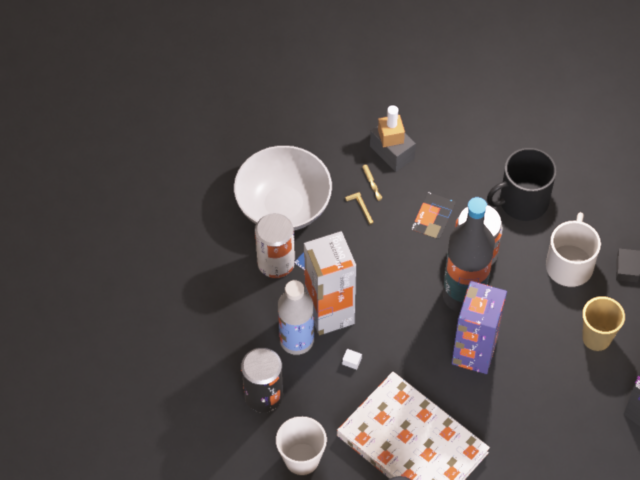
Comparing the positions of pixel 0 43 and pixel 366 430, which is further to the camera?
pixel 0 43

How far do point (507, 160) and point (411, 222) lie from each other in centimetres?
20.8

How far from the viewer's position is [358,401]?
274.0 centimetres

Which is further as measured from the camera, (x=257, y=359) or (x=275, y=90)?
(x=275, y=90)

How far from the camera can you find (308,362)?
109.37 inches

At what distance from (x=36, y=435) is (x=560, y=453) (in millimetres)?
881

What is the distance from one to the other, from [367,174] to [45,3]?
750 mm

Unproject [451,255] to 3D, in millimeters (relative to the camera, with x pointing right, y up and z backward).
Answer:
(220, -26, -2690)

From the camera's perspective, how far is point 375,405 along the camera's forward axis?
2711mm

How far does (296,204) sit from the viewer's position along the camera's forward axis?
2.934m

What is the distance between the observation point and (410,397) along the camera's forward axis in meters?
2.718

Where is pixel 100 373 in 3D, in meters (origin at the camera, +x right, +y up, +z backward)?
(-0.378, -0.230, -2.770)

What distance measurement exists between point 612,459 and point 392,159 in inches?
26.74

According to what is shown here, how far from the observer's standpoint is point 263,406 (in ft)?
8.873

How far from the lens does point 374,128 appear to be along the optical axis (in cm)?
295.8

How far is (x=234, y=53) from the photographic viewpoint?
3112mm

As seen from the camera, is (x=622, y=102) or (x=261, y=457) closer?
(x=261, y=457)

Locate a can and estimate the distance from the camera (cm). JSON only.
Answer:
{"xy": [262, 380], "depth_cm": 262.7}

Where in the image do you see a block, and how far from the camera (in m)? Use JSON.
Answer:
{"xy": [628, 265], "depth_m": 2.842}
